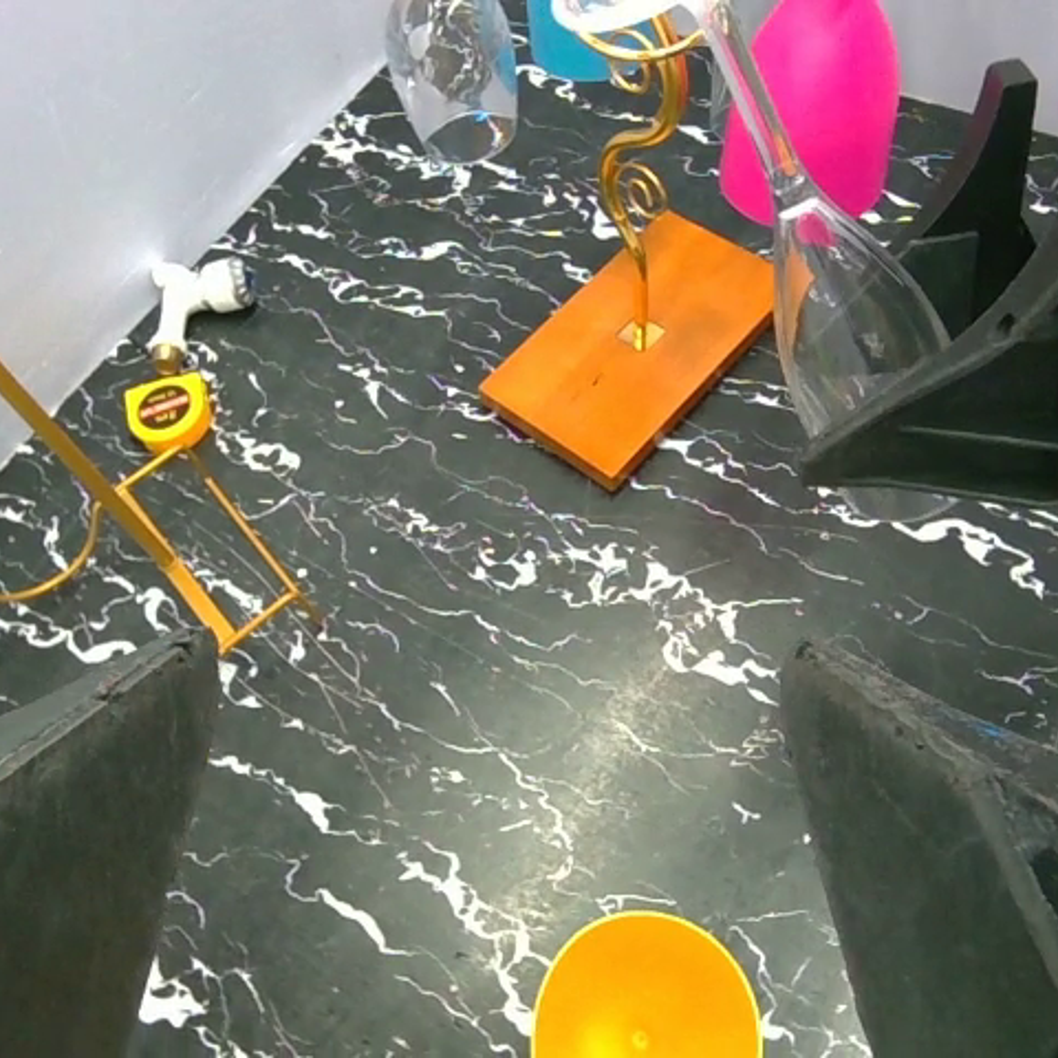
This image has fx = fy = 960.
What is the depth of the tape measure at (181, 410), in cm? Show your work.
Physical size ≈ 6.2 cm
Edge pixels: (128, 423), (211, 403)
Size in the image = √((211 − 128)² + (423 − 403)²) = 85 px
Depth = focal length × physical size / size in the image = 960 × 6.2 / 85 = 70.0 cm
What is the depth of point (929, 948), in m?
0.10
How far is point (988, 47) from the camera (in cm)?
71.9
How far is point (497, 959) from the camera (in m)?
0.50
